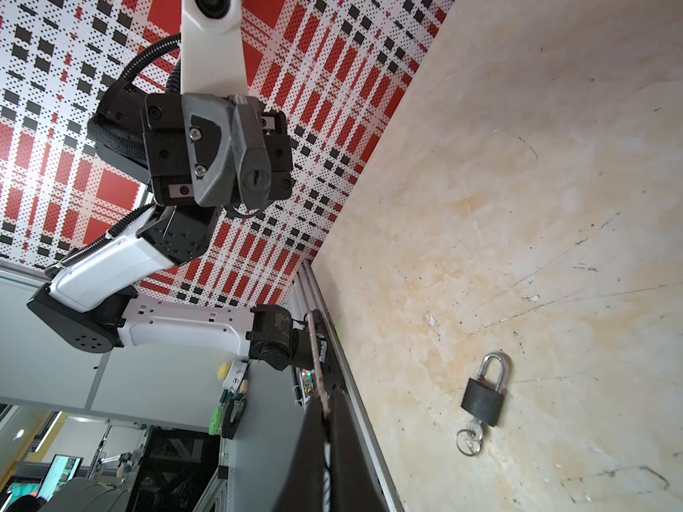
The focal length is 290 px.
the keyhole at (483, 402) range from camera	10.9 in
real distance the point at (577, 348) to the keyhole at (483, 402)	3.4 in
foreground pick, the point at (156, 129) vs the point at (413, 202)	The point at (156, 129)
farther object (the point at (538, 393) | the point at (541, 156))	The point at (541, 156)
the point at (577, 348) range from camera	9.5 in
